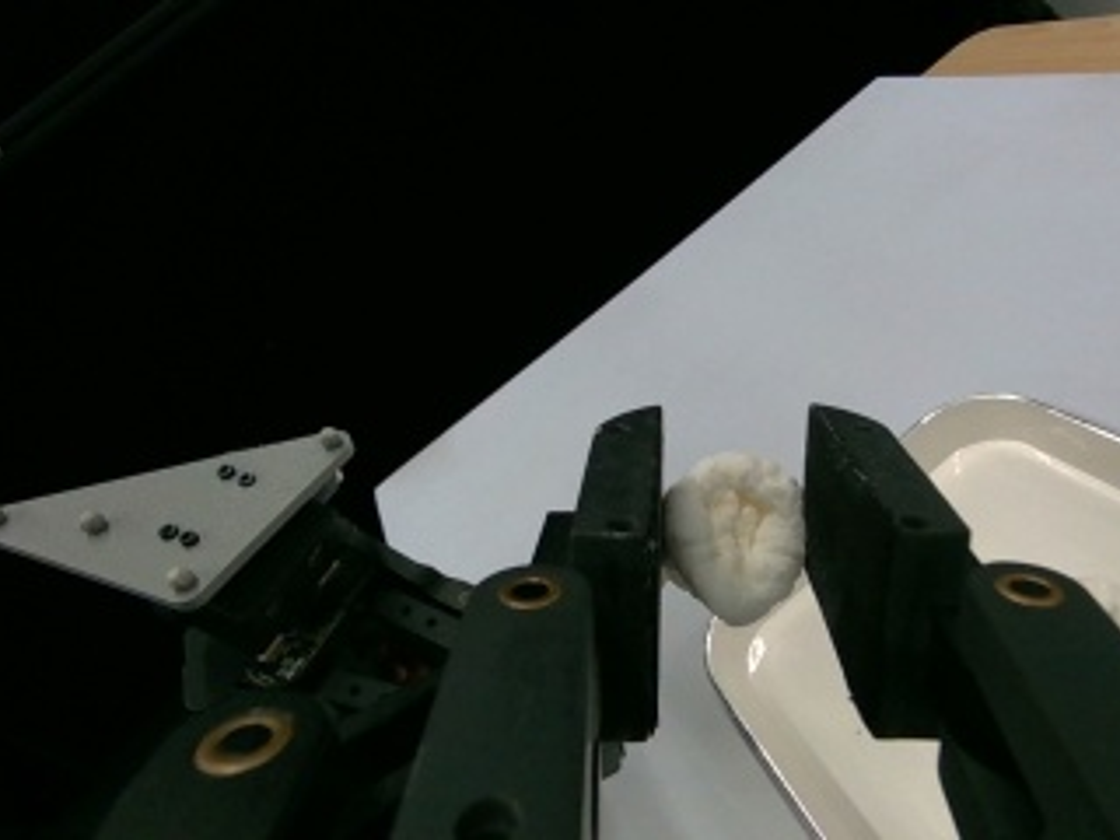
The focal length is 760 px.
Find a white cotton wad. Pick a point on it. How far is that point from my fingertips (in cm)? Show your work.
Where the fingertips would meet: pixel (730, 463), depth: about 11.2 cm
White cotton wad: pixel (729, 509), depth: about 9.1 cm
Forward = object depth - fingertip depth = 9.1 - 11.2 = -2.1 cm
Right of the fingertips: about -0.2 cm
Down from the fingertips: about 0.4 cm
Straight-line distance = sqrt(forward^2 + right^2 + down^2) = sqrt((-2.1)^2 + (-0.2)^2 + 0.4^2) = 2.1 cm
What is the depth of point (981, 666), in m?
0.062
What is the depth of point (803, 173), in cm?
55.6
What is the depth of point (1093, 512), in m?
0.244
